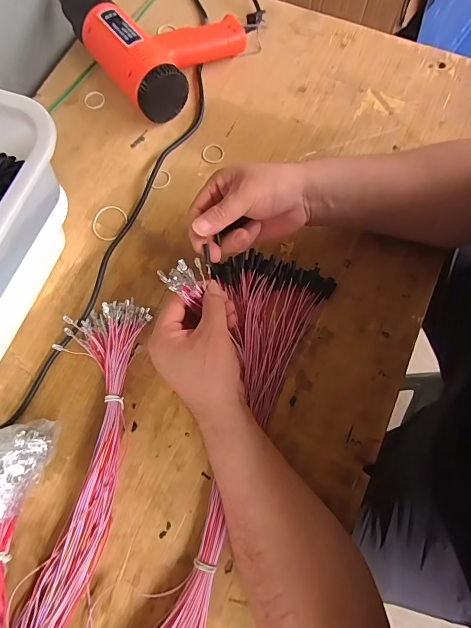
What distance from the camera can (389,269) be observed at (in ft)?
1.44

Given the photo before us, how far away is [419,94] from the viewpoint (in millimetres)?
513

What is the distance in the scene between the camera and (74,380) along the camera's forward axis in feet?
1.36

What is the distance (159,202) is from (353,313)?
28.0cm

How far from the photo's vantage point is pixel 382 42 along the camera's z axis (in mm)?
541

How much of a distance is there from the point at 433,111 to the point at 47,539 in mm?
695

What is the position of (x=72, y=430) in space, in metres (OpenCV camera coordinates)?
(-0.176, 0.127, 0.397)

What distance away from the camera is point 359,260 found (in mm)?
444

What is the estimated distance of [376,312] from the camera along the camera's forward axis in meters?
0.43

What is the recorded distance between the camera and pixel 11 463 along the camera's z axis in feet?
1.10

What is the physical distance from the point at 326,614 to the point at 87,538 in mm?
227

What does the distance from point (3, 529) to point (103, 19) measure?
1.933 feet

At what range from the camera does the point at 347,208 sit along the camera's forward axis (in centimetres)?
38.3

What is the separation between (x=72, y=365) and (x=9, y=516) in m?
0.15

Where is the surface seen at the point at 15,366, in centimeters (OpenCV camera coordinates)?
(-25.1, 6.0, 41.8)

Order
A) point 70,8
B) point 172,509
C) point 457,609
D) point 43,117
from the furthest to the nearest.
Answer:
1. point 70,8
2. point 457,609
3. point 172,509
4. point 43,117

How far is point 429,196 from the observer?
0.38 m

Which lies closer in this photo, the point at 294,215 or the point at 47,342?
the point at 294,215

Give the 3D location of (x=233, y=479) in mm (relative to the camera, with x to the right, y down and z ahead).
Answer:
(-2, 140, 310)

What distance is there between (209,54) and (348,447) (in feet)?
1.77

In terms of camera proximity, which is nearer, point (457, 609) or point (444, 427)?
point (457, 609)

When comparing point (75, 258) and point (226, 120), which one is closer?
point (75, 258)

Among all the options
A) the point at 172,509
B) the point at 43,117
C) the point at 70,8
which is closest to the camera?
the point at 43,117
